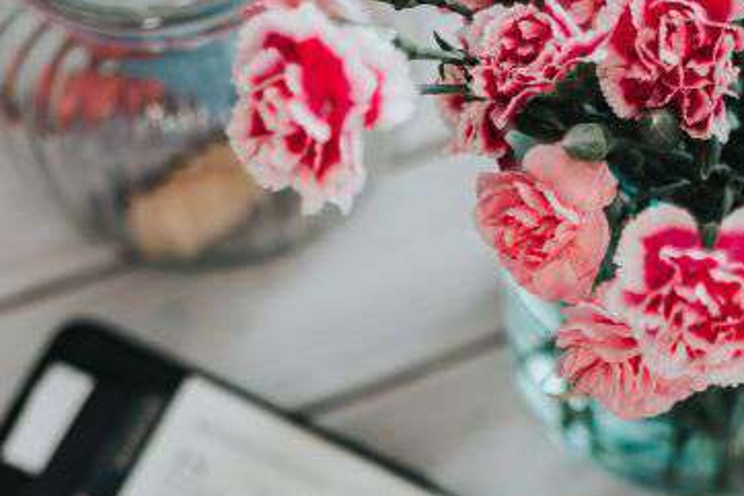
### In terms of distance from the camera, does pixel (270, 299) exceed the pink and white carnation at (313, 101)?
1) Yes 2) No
1

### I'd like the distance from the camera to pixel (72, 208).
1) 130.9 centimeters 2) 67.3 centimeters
2

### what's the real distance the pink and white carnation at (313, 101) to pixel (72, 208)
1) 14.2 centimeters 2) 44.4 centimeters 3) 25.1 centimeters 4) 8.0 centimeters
3

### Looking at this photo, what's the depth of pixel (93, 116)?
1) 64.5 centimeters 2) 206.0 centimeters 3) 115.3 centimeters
1

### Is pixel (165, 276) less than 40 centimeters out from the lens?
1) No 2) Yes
1

